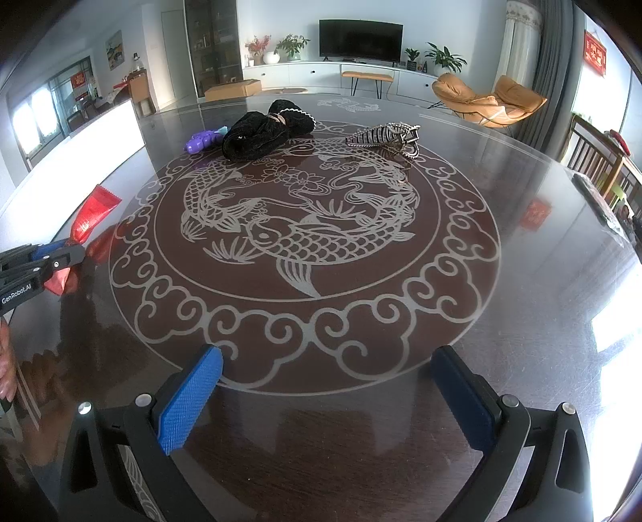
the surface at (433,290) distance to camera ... 5.5 in
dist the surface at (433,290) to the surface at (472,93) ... 90.2 in
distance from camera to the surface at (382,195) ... 7.6 in
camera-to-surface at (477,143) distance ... 11.6 in
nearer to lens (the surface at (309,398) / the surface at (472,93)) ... the surface at (309,398)
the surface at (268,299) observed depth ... 5.3 in
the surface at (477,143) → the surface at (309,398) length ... 16.0 in
